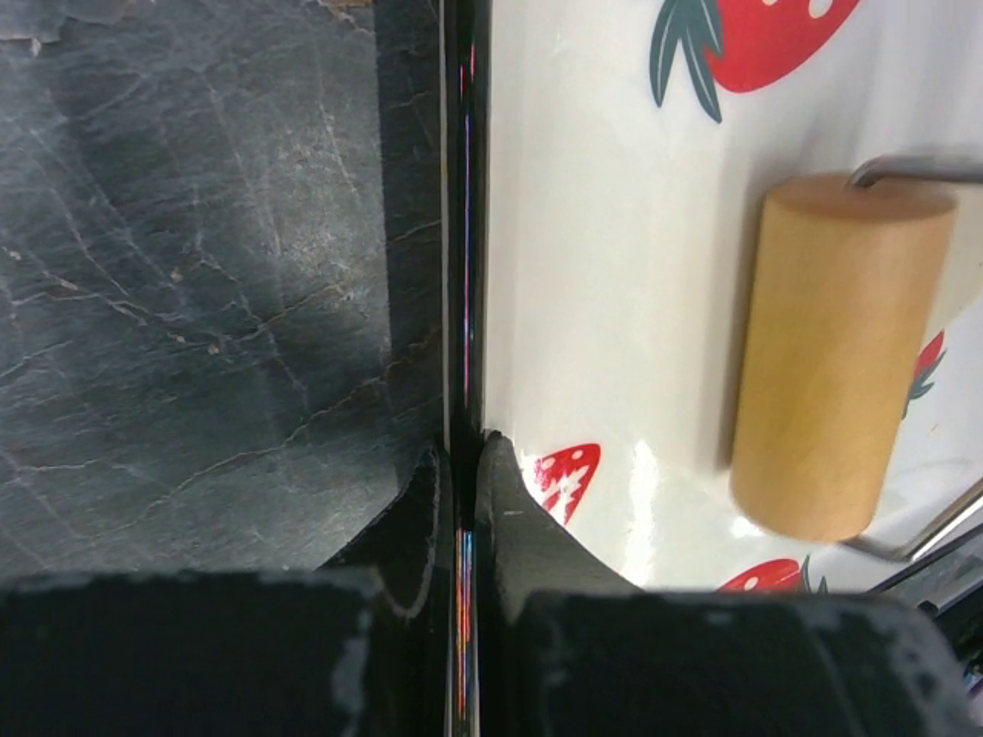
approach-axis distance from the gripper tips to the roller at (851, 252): 3.4 cm
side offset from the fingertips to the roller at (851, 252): right: 8.7 cm
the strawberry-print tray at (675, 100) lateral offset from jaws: right: 4.5 cm
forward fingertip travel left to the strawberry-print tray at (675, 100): 5.4 cm
